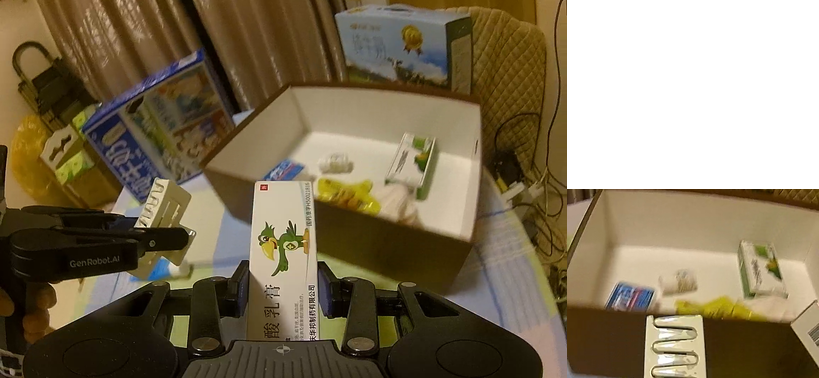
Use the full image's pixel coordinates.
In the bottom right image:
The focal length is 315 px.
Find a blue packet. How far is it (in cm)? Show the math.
Pixel: (630, 296)
Opposite edges: (610, 294), (651, 302)
Size in the image = √((651 − 610)² + (302 − 294)²) = 42 px
Physical size ≈ 5.3 cm
Depth = focal length × physical size / size in the image = 315 × 5.3 / 42 = 39.8 cm
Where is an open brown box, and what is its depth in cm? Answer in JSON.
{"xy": [609, 339], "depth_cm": 28.4}
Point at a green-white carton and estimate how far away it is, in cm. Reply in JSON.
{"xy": [759, 269], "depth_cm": 44.3}
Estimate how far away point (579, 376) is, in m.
0.34
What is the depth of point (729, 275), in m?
0.48
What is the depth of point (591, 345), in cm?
29.3
